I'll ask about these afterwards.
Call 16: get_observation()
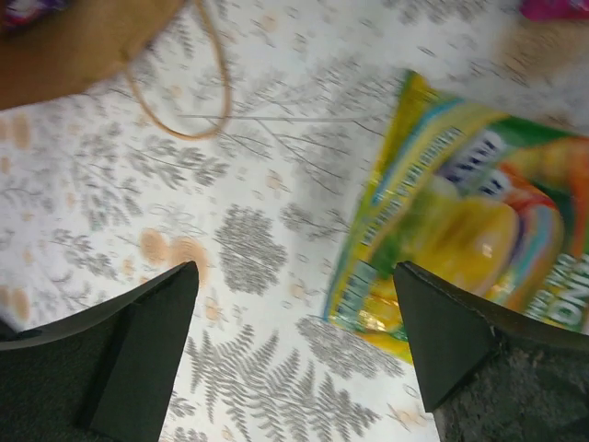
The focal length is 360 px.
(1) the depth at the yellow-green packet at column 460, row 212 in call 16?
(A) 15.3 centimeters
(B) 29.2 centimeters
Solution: (A) 15.3 centimeters
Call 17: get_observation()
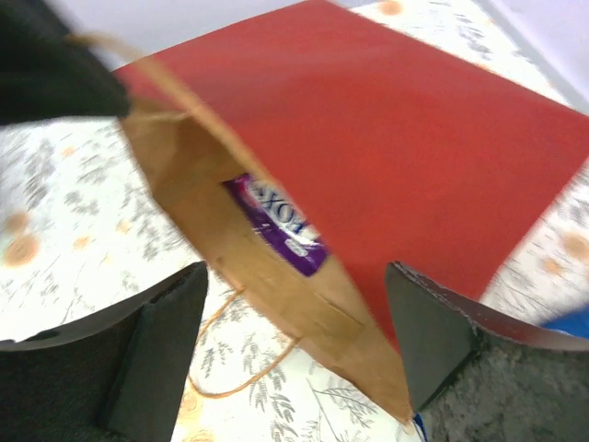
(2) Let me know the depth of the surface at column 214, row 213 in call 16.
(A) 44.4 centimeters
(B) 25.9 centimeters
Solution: (B) 25.9 centimeters
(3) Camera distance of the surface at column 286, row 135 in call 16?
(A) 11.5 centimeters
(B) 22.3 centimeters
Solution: (B) 22.3 centimeters
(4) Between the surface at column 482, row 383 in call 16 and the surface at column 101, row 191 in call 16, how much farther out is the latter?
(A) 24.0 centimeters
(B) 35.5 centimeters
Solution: (A) 24.0 centimeters
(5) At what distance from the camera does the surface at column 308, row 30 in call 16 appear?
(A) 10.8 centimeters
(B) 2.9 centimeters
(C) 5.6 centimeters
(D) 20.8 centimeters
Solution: (D) 20.8 centimeters
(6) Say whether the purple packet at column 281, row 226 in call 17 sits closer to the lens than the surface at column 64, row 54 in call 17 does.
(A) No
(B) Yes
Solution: (A) No
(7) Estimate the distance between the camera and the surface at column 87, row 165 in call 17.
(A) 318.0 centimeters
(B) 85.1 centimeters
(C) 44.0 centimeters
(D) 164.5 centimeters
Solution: (C) 44.0 centimeters
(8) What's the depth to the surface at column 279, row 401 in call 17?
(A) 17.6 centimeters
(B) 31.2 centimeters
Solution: (B) 31.2 centimeters
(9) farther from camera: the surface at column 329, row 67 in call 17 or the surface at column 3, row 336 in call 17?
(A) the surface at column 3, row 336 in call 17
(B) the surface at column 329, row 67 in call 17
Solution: (A) the surface at column 3, row 336 in call 17
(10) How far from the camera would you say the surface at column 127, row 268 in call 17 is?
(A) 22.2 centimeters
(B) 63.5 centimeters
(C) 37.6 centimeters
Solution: (C) 37.6 centimeters
